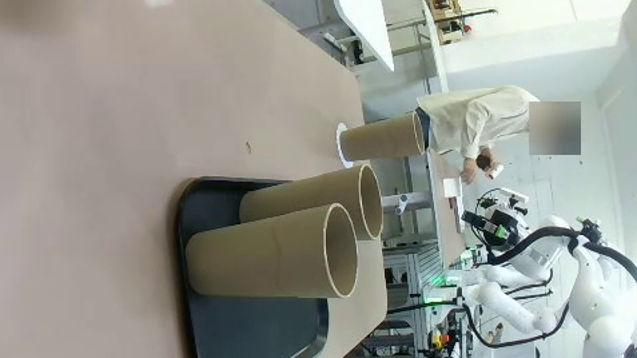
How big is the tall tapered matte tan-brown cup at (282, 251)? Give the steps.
Physical size: about 16.8 cm
Endpoints: (186, 251), (355, 251)
Size in the image = 355 - 186 = 169 px
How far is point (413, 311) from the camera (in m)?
2.450
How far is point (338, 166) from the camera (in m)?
0.935
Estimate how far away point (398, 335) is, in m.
2.577
